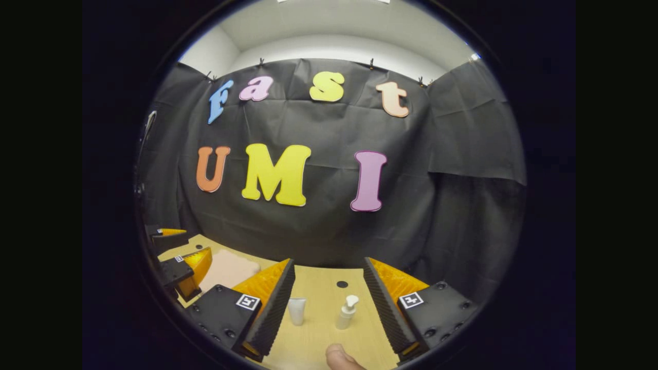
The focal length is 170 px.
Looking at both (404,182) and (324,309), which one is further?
(404,182)

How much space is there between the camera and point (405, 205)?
0.820 m

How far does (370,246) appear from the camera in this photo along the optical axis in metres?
0.830

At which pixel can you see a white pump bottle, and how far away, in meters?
[346,312], 0.380 meters

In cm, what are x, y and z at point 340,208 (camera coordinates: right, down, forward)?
(5.9, 4.4, 78.6)

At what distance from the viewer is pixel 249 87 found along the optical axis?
0.703m

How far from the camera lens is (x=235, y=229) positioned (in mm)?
819

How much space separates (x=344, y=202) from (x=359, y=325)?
0.606 metres

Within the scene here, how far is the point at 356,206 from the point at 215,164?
808 millimetres

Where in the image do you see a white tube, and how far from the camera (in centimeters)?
(296, 311), 36.6 centimeters

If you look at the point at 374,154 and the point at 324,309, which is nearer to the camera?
the point at 324,309

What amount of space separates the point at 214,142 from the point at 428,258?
1.490 meters

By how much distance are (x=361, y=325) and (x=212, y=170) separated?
1.104m

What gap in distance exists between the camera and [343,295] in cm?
62.4

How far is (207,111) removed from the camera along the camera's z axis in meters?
0.753

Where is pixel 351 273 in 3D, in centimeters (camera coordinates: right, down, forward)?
(12.2, 43.1, 80.3)

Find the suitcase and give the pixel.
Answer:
(226, 268)

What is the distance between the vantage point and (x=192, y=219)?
33.83 inches

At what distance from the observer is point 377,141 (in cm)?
75.2
